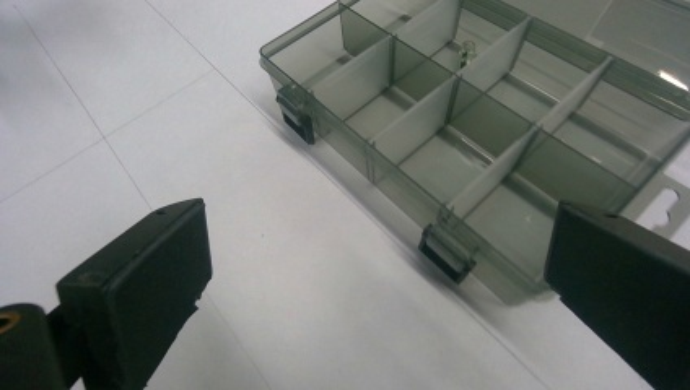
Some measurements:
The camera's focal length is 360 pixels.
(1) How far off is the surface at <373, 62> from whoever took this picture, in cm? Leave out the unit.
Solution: 21
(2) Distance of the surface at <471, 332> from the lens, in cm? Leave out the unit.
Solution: 17
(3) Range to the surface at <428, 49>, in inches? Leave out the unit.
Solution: 10
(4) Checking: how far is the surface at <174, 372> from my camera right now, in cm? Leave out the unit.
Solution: 17
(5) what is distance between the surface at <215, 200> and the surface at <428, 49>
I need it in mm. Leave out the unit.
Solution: 173
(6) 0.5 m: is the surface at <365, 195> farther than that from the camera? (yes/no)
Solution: No
